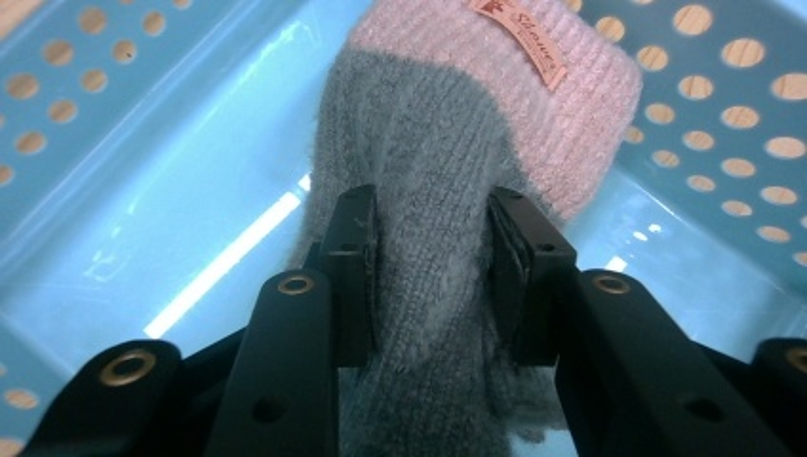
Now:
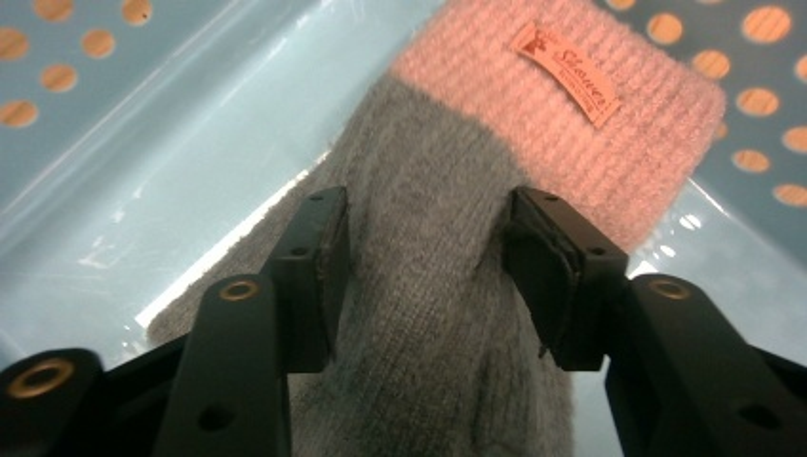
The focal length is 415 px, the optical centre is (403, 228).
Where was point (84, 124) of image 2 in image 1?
[83, 151]
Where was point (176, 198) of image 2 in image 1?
[166, 211]
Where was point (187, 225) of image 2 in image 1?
[177, 233]
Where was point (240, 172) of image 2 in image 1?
[222, 184]
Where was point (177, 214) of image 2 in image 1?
[169, 224]
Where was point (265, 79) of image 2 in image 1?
[240, 102]
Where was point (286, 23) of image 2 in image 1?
[257, 53]
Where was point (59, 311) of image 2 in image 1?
[68, 315]
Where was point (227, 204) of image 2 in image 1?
[212, 213]
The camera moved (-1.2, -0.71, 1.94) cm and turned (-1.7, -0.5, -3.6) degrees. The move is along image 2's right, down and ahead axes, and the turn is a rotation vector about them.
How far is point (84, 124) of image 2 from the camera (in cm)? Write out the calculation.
Same point in image 1: (83, 151)
Lens distortion: small
Without the rotation = (83, 151) rotated by (1.7, 0.5, 3.6) degrees = (92, 119)
Disparity in x = 92 - 84 = 8 px, too small to triangulate
Depth: about 13.6 cm
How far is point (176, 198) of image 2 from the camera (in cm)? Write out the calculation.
Same point in image 1: (166, 211)
Lens distortion: small
Without the rotation = (166, 211) rotated by (1.7, 0.5, 3.6) degrees = (172, 184)
Disparity in y = 184 - 198 = -14 px
Pixels from centre = 184 - 228 = -44 px
Depth = (focal length * move down - pixels from centre * move ahead) / disparity = (415 * (-0.71) - (-44) * 1.94) / (-14) = (-294.65 - (-85.36)) / (-14) = -209.29 / (-14) = 14.9 cm
